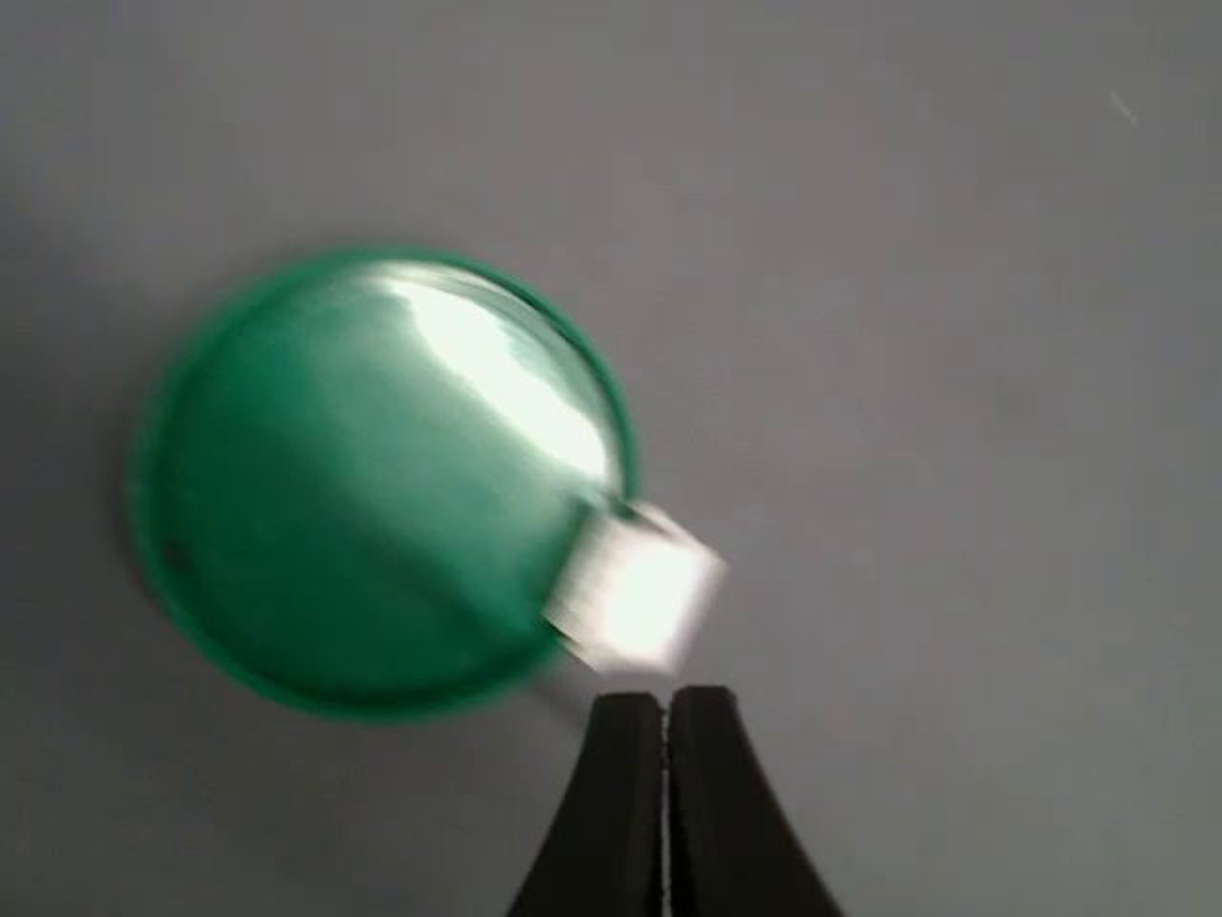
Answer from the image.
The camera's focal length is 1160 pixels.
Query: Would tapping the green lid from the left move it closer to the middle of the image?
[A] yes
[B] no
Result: A
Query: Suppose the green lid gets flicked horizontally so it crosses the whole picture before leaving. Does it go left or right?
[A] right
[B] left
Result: A
